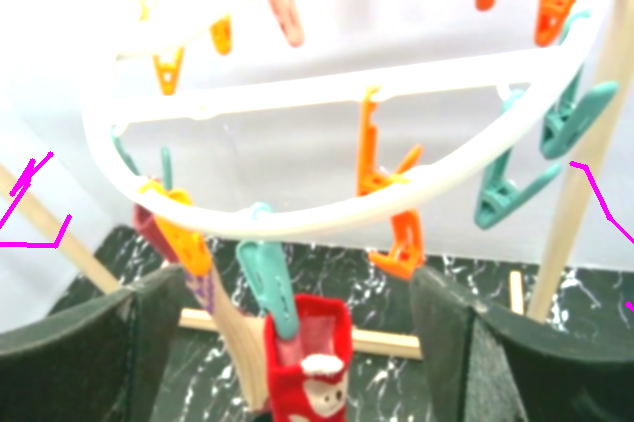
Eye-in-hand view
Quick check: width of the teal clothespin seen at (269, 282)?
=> 2.1 centimeters
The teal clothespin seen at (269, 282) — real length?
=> 5.7 centimeters
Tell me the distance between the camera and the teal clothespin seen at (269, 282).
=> 21.2 centimeters
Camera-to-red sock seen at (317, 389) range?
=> 21.9 centimeters
